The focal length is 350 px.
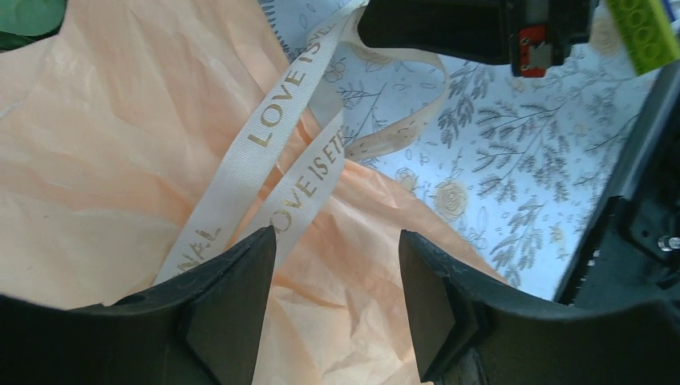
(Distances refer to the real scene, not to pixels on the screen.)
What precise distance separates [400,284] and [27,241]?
0.589 ft

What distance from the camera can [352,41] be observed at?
0.182 m

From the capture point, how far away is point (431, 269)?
0.328ft

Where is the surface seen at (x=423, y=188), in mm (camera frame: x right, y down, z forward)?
(64, -6, 268)

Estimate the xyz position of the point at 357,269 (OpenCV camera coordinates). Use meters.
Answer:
(0.009, 0.042, 0.199)

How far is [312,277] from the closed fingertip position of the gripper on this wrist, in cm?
5.7

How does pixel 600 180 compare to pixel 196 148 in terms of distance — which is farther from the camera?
pixel 600 180

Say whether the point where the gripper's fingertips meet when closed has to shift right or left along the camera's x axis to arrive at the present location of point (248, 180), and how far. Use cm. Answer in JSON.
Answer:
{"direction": "left", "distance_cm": 4.4}

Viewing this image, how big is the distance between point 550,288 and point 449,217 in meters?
0.103

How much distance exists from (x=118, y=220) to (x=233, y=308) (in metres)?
0.104

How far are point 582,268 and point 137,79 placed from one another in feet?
1.132

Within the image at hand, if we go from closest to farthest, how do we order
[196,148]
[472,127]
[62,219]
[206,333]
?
1. [206,333]
2. [62,219]
3. [196,148]
4. [472,127]

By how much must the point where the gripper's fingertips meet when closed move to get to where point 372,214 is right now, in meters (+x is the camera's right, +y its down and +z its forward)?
(0.020, -0.008, 0.048)

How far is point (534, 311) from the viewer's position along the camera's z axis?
0.202ft

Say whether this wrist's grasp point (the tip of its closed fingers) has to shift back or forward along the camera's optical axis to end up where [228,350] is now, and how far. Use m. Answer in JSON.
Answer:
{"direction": "back", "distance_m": 0.058}

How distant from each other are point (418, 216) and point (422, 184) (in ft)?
0.184

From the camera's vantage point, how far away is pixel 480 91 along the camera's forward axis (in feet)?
0.941

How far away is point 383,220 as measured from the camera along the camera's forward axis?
199 mm

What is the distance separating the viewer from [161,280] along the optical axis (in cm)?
16.7

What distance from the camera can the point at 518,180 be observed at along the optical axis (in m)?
0.283

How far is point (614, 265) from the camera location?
28.5 centimetres

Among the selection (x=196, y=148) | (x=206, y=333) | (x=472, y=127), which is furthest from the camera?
(x=472, y=127)

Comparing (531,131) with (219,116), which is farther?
(531,131)

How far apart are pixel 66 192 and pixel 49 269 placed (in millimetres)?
36

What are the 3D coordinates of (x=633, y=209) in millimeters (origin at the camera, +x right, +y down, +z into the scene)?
(247, 11, 289)

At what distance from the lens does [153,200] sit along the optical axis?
176 mm

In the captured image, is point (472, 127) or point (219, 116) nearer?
point (219, 116)
